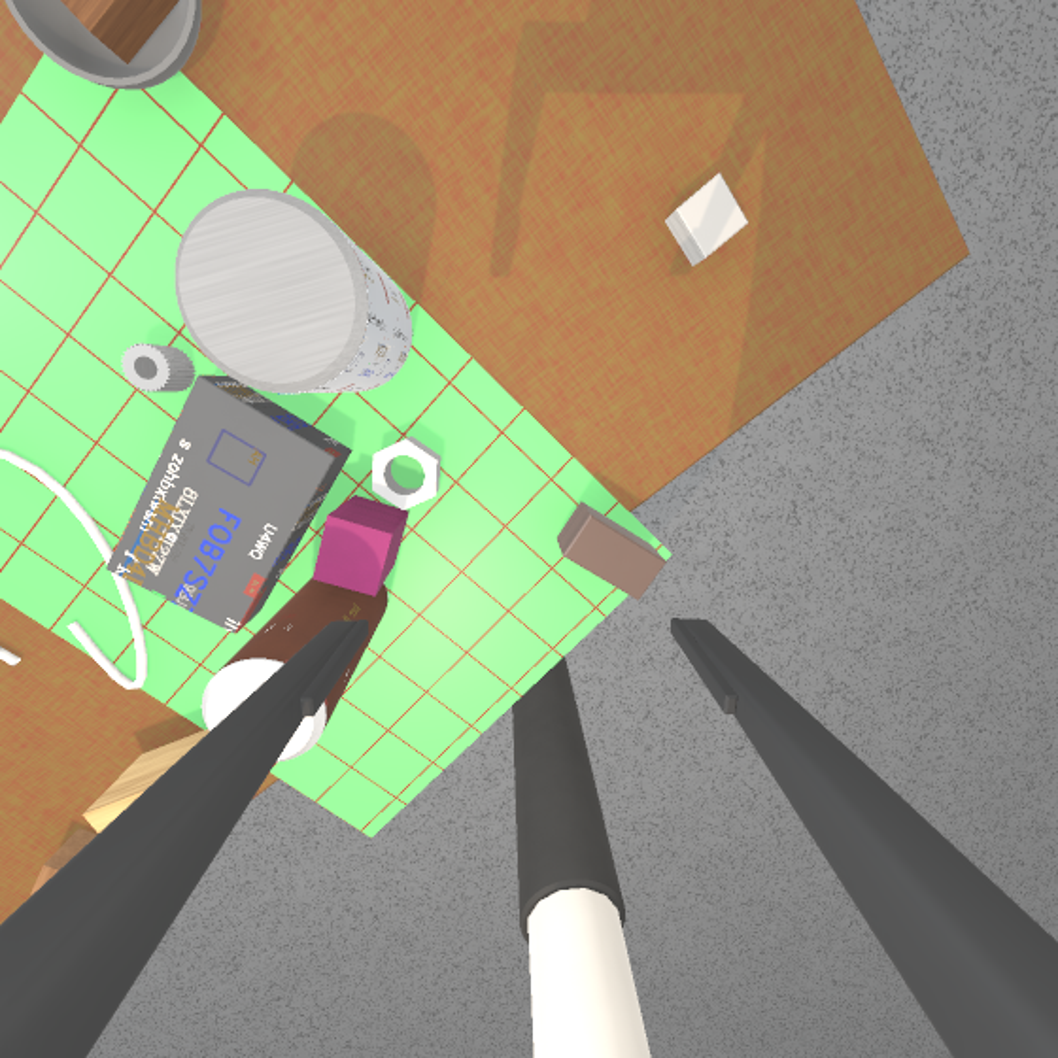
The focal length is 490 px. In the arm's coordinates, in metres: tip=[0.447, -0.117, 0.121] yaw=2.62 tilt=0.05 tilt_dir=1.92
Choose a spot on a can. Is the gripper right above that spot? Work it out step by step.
Can: at (284, 645)
Spot straight below the gripper: (508, 481)
Offset right in the picture ≈ -0.104 m
Offset up in the picture ≈ -0.053 m
Picture right, in the arm's axes = (cos(yaw), sin(yaw)) = (cos(2.62), sin(2.62)) = (-0.867, 0.498)
Picture up, in the arm's axes = (-sin(yaw), cos(yaw)) = (-0.498, -0.867)
Move = offset right × picture right + offset up × picture up = -0.104 × (-0.867, 0.498) + (-0.053) × (-0.498, -0.867) = (0.117, -0.006) m
Goal = tip + move = (0.447, -0.117) + (0.117, -0.006) = (0.564, -0.123) m
Distance to move = √(0.117² + (-0.006)²) = 0.117 m
Lined up (within 0.02 m)? 0.117 ≥ 0.02, so no
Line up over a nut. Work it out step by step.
Nut: at (392, 486)
Spot straight below the gripper: (508, 481)
Offset right in the picture ≈ -0.073 m
Offset up in the picture ≈ -0.001 m
Picture right, in the arm's axes = (cos(yaw), sin(yaw)) = (cos(2.62), sin(2.62)) = (-0.867, 0.498)
Picture up, in the arm's axes = (-sin(yaw), cos(yaw)) = (-0.498, -0.867)
Move = offset right × picture right + offset up × picture up = -0.073 × (-0.867, 0.498) + (-0.001) × (-0.498, -0.867) = (0.064, -0.035) m
Goal = tip + move = (0.447, -0.117) + (0.064, -0.035) = (0.511, -0.152) m
Distance to move = √(0.064² + (-0.035)²) = 0.073 m
Lined up already (within 0.02 m)? 0.073 ≥ 0.02, so no
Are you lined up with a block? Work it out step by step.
Block: at (609, 550)
Spot straight below the gripper: (508, 481)
Offset right in the picture ≈ 0.060 m
Offset up in the picture ≈ -0.036 m
Picture right, in the arm's axes = (cos(yaw), sin(yaw)) = (cos(2.62), sin(2.62)) = (-0.867, 0.498)
Picture up, in the arm's axes = (-sin(yaw), cos(yaw)) = (-0.498, -0.867)
Move = offset right × picture right + offset up × picture up = 0.060 × (-0.867, 0.498) + (-0.036) × (-0.498, -0.867) = (-0.034, 0.061) m
Goal = tip + move = (0.447, -0.117) + (-0.034, 0.061) = (0.413, -0.056) m
Distance to move = √((-0.034)² + 0.061²) = 0.070 m
Lined up (within 0.02 m)? 0.070 ≥ 0.02, so no
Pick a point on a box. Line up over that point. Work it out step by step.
Box: at (227, 503)
Spot straight below the gripper: (508, 481)
Offset right in the picture ≈ -0.164 m
Offset up in the picture ≈ -0.005 m
Picture right, in the arm's axes = (cos(yaw), sin(yaw)) = (cos(2.62), sin(2.62)) = (-0.867, 0.498)
Picture up, in the arm's axes = (-sin(yaw), cos(yaw)) = (-0.498, -0.867)
Move = offset right × picture right + offset up × picture up = -0.164 × (-0.867, 0.498) + (-0.005) × (-0.498, -0.867) = (0.145, -0.077) m
Goal = tip + move = (0.447, -0.117) + (0.145, -0.077) = (0.592, -0.194) m
Distance to move = √(0.145² + (-0.077)²) = 0.164 m
Lined up already (within 0.02 m)? 0.164 ≥ 0.02, so no
